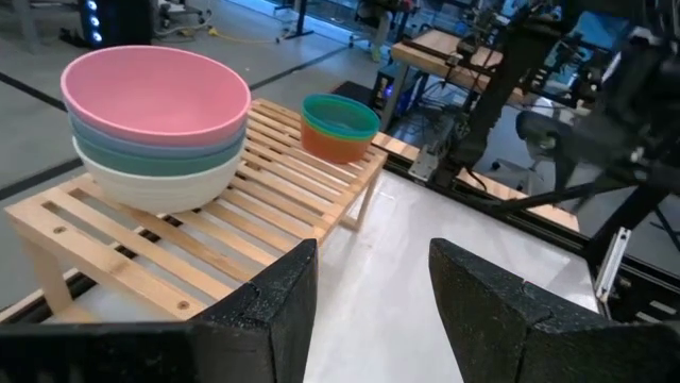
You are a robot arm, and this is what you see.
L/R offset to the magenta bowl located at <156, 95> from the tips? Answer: Left: 0.20 meters.
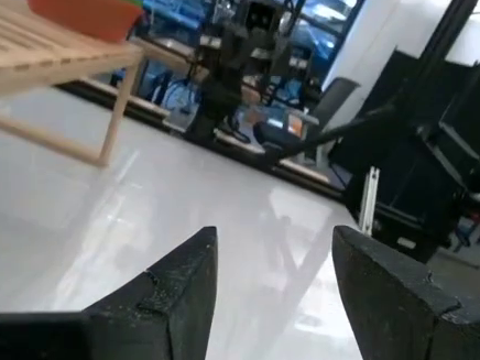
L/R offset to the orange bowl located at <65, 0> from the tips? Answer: Left: 0.19 meters.
